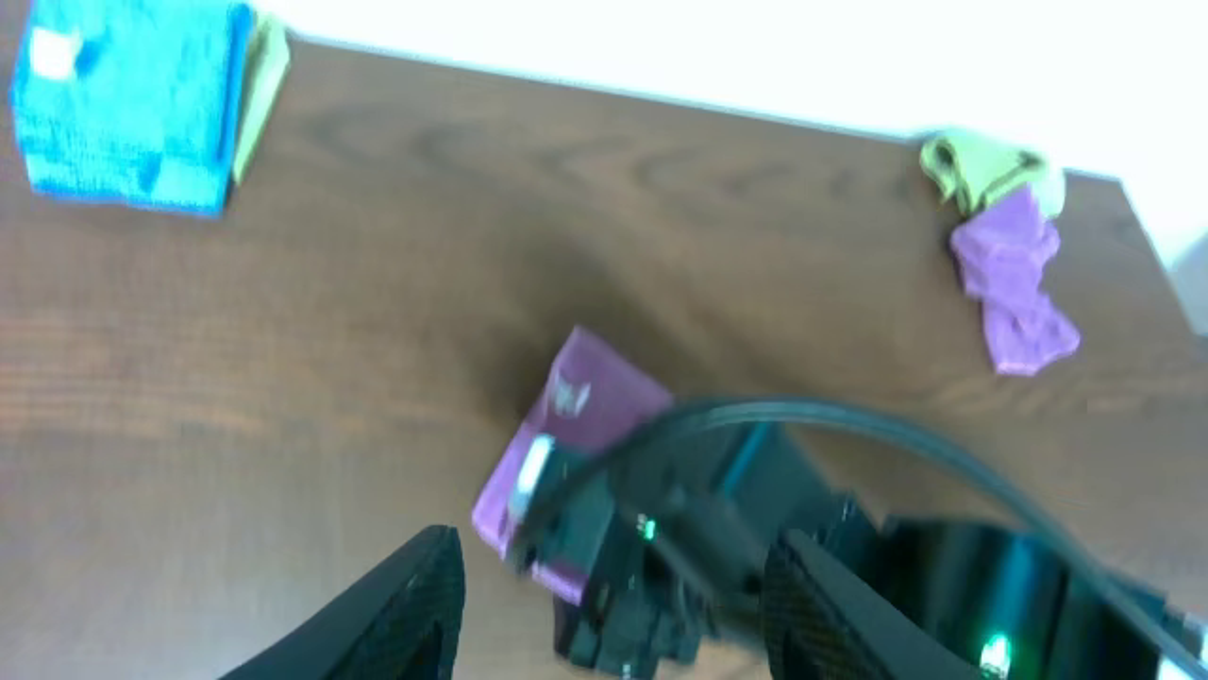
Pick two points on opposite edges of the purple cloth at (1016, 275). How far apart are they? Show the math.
True size: about 18.3 cm
Opposite edges: (990, 207), (1049, 361)
Apparent size = sqrt((1049 - 990)^2 + (361 - 207)^2) = 165 px
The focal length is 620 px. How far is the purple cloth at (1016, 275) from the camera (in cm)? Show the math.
Depth = focal length * true size / apparent size = 620 * 18.3 / 165 = 68.8 cm
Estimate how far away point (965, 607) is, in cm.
19.4
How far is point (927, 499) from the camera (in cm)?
56.8
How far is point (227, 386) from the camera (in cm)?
41.4
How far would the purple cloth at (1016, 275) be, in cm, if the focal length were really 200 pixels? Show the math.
Depth = focal length * true size / apparent size = 200 * 18.3 / 165 = 22.2 cm
